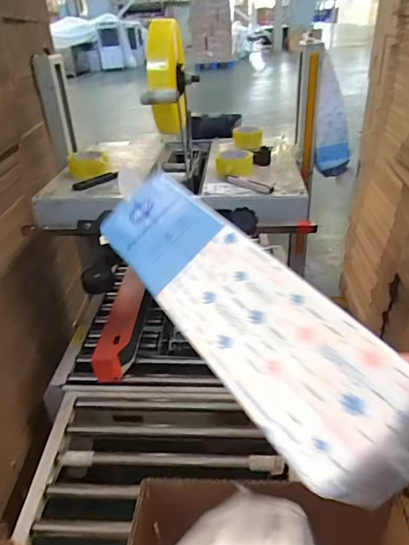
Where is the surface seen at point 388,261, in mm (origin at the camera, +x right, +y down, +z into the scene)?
(617, -35, 1413)

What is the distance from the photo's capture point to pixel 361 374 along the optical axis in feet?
0.806

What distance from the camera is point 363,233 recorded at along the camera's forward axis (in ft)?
5.429

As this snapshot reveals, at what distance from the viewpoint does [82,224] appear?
99.5cm

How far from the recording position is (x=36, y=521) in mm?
851

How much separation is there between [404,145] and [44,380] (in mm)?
1228

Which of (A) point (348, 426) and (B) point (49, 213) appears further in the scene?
(B) point (49, 213)

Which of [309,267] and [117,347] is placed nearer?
[117,347]

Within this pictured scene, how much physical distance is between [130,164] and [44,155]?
281 millimetres

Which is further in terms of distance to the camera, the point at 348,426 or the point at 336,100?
the point at 336,100

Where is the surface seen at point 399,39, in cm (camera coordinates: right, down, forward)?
(67.0, -80.4, 145.5)

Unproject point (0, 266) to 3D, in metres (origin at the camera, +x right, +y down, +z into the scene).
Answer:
(-0.546, -0.017, 1.130)

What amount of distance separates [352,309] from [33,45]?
149.7 centimetres

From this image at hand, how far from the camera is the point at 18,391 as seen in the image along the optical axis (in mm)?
1242

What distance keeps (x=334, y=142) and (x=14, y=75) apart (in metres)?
0.898

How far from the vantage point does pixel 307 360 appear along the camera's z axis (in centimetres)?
26.5

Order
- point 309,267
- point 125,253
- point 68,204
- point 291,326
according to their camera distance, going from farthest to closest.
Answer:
point 309,267 > point 68,204 > point 125,253 > point 291,326

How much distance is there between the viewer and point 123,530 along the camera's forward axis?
83.7 centimetres

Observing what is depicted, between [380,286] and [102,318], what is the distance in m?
0.944

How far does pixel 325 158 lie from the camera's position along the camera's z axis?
1.247 metres

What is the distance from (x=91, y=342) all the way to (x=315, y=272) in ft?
4.919

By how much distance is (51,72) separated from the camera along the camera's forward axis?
1181 mm

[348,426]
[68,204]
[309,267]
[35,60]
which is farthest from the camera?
[309,267]
